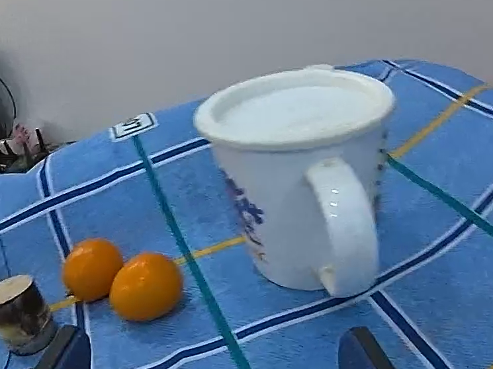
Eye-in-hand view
Q: In standard pixel coordinates, does the orange at <147, 289> have a smaller x-coordinate than the white mug?
A: Yes
Q: After a horizontal flip of the picture, which one should I tell a viewer is the rightmost, the orange at <147, 289> or the white mug?
A: The orange
Q: Discarding the one that sits lower in the picture, which of the orange at <147, 289> or the white mug is kept?
A: The white mug
